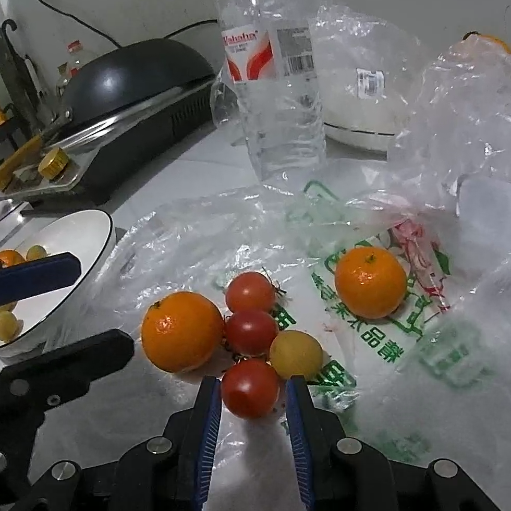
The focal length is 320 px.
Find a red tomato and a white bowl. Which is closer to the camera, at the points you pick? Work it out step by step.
Red tomato: pixel (250, 384), depth ≈ 13.9 cm
White bowl: pixel (81, 233), depth ≈ 29.3 cm
Depths: 13.9 < 29.3
Closer to the camera: red tomato
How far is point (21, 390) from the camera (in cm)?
8.0
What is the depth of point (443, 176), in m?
0.133
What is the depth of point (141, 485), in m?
0.063
